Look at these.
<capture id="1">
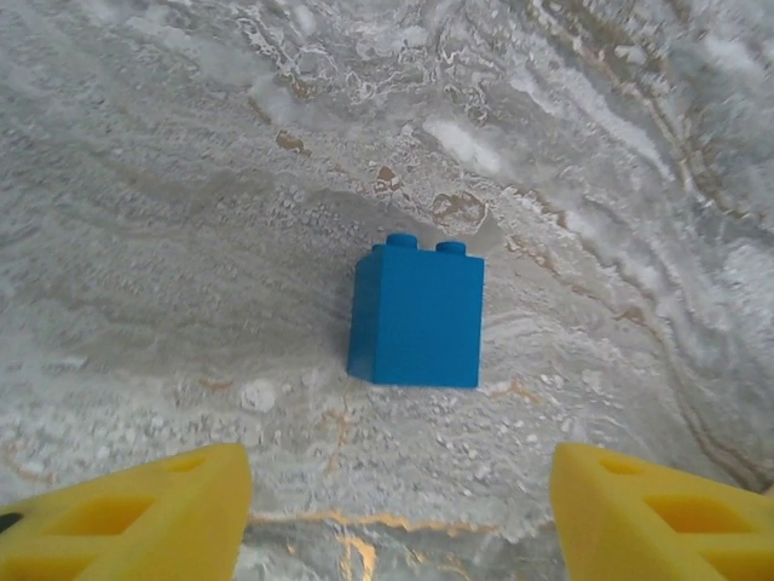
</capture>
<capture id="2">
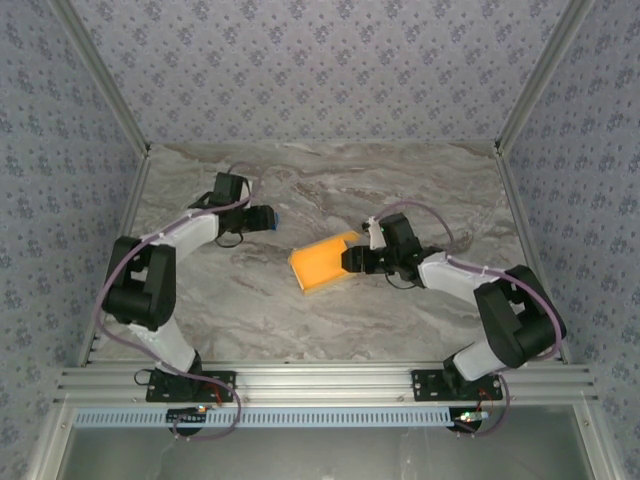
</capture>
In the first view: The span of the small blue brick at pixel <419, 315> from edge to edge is 4 centimeters.
